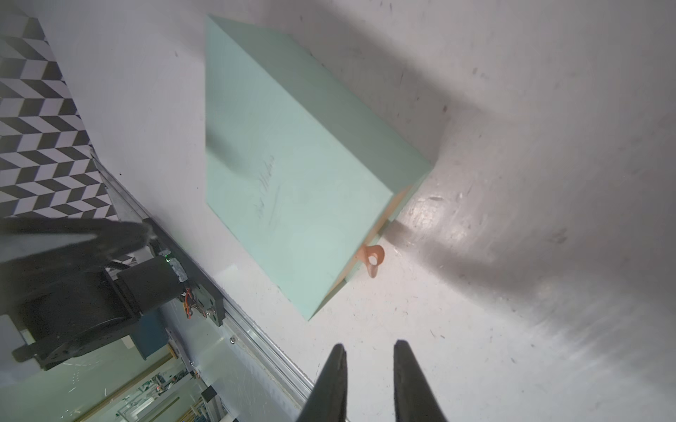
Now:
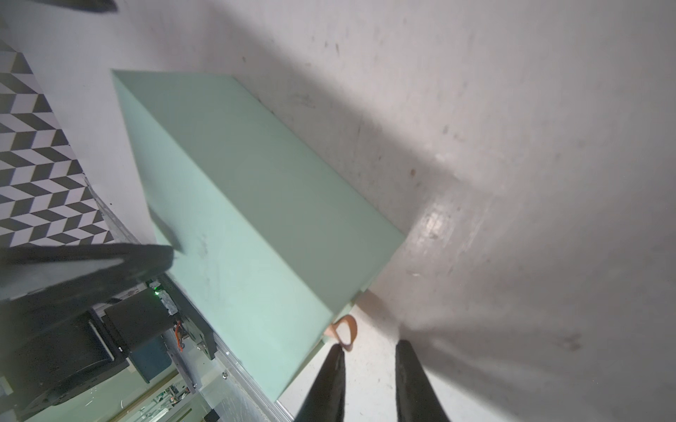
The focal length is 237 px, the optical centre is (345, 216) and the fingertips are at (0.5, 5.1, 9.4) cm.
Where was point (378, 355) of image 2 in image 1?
[397, 284]
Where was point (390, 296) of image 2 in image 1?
[415, 223]
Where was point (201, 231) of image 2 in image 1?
[269, 153]
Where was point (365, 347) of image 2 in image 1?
[386, 279]
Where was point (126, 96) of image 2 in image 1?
[218, 33]
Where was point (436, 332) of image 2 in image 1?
[453, 249]
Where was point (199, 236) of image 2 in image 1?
[266, 159]
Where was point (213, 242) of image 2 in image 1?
[281, 162]
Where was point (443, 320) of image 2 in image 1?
[459, 238]
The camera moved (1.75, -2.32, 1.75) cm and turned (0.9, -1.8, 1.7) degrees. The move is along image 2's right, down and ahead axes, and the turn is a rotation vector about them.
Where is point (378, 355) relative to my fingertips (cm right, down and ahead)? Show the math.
In image 1: (397, 284)
Lens distortion: small
Without the rotation = (397, 284) rotated by (-0.9, 1.8, -1.7) degrees = (407, 287)
Disparity in y = 287 − 355 = -68 px
Pixels from centre = 287 − 216 = 71 px
Depth = (focal length × move down − pixels from centre × move ahead) ÷ disparity = (237 × (-2.32) − 71 × 1.75) ÷ (-68) = (-549.84 − 124.25) ÷ (-68) = -674.09 ÷ (-68) = 9.9 cm
Right of the camera ≈ 1.4 cm
Down from the camera ≈ 5.4 cm
Offset = (right, down, depth) − fingertips = (1.4, 5.4, 9.9) − (0.5, 5.1, 9.4) = (0.9, 0.3, 0.5) cm
If I closed now, would that point be between the fingertips? yes
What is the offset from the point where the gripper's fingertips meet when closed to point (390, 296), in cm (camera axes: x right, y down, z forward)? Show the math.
In image 1: (415, 223)
Lens distortion: small
Without the rotation = (415, 223) rotated by (-0.9, 1.8, -1.7) degrees = (423, 225)
Disparity in y = 225 − 296 = -71 px
Pixels from centre = 225 − 216 = 9 px
Depth = (focal length × move down − pixels from centre × move ahead) ÷ disparity = (237 × (-2.32) − 9 × 1.75) ÷ (-71) = (-549.84 − 15.75) ÷ (-71) = -565.59 ÷ (-71) = 8.0 cm
Right of the camera ≈ 1.5 cm
Down from the camera ≈ 2.5 cm
Offset = (right, down, depth) − fingertips = (1.5, 2.5, 8.0) − (0.5, 5.1, 9.4) = (1.0, -2.6, -1.4) cm
If I closed now, would that point be between the fingertips? no
